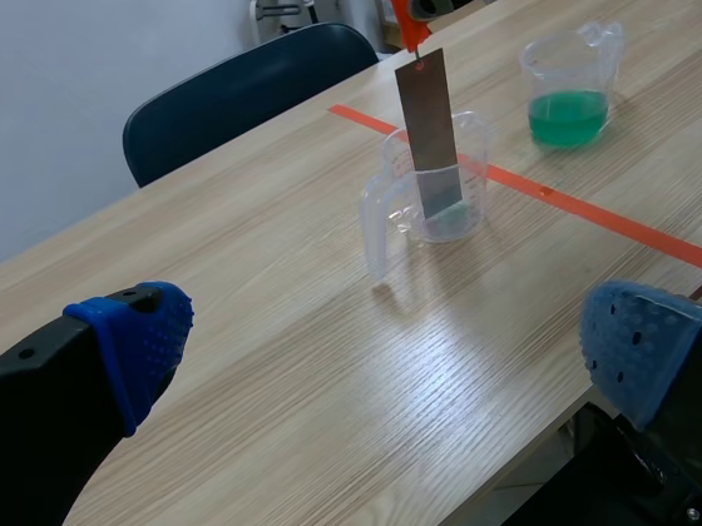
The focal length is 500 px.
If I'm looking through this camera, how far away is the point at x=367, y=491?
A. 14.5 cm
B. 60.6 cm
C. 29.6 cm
C

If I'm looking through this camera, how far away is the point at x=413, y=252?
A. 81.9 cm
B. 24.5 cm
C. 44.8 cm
C

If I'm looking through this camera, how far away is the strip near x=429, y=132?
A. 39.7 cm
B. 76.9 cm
A

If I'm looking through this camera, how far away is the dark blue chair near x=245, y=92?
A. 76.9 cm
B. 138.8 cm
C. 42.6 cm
A

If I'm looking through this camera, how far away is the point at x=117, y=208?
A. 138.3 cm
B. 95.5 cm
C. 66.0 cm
C

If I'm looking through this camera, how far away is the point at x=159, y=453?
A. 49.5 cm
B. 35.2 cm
B

